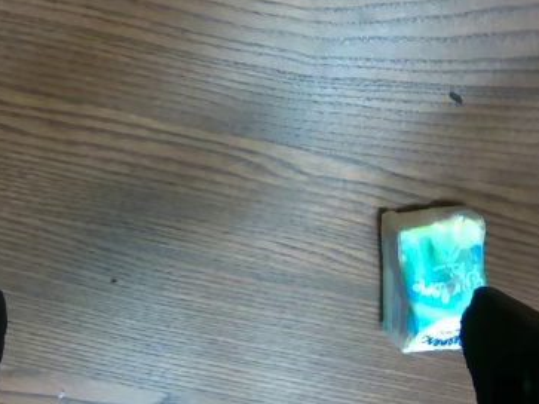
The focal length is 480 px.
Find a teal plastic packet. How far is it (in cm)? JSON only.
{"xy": [431, 238], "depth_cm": 24.9}
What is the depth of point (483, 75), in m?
0.266
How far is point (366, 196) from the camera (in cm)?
27.4
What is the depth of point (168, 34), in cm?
25.8
